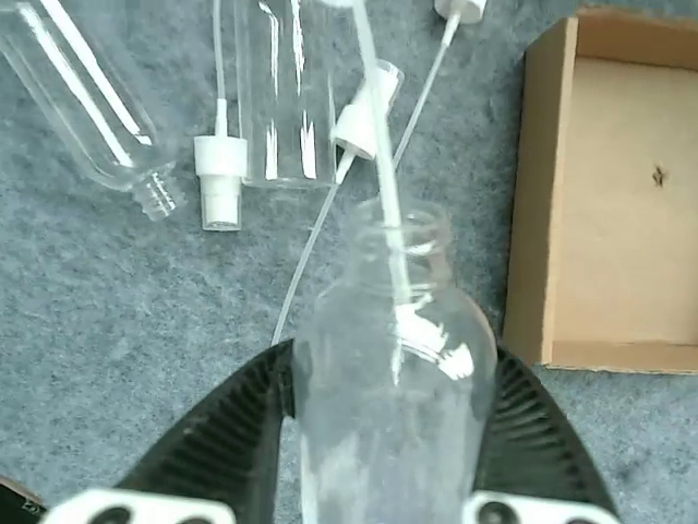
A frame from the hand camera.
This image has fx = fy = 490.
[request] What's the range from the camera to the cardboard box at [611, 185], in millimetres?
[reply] 268 millimetres
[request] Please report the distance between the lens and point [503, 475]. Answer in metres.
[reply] 0.085 metres
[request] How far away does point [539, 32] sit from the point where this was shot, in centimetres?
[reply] 25.7 centimetres
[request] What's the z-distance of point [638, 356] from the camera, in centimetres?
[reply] 25.5 centimetres
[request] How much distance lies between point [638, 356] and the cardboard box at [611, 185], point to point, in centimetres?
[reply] 9.2 centimetres
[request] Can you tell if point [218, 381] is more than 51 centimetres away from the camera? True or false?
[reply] false
